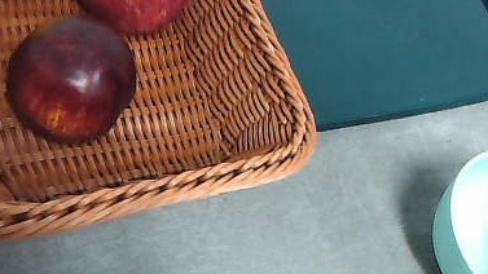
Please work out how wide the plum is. 2.7 inches
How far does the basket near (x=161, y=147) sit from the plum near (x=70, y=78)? 3.0 inches
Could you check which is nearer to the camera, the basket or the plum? the plum
